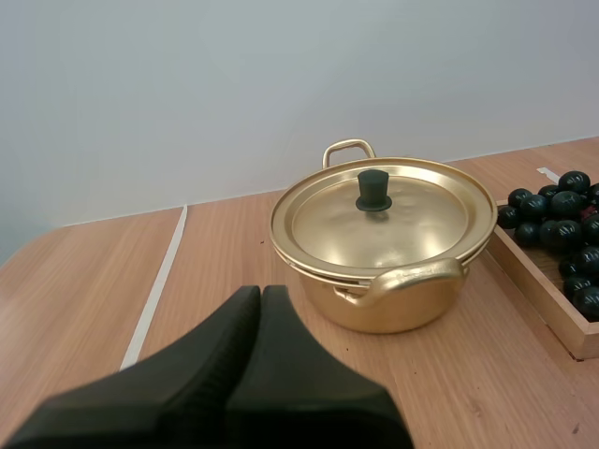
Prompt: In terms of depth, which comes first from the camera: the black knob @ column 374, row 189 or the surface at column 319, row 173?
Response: the black knob @ column 374, row 189

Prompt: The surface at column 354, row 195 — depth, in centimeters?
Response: 30.2 cm

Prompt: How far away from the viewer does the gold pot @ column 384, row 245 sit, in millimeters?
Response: 245 mm

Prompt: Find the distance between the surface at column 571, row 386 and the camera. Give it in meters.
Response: 0.219 m

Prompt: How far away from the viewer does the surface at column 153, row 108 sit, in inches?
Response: 16.8 in

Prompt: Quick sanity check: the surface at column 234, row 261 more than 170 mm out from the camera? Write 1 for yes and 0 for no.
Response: 1

